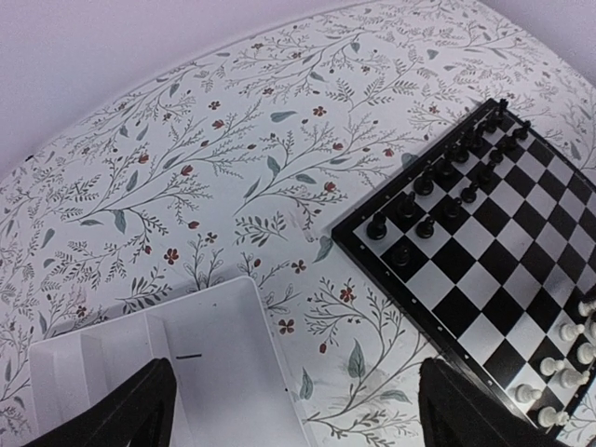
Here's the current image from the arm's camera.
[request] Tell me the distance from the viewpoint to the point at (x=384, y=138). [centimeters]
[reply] 33.7
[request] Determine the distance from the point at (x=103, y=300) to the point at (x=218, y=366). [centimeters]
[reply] 14.8
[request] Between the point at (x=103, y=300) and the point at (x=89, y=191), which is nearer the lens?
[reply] point at (x=103, y=300)
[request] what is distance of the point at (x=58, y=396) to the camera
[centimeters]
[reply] 23.7
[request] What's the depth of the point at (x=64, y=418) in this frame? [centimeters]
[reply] 22.6
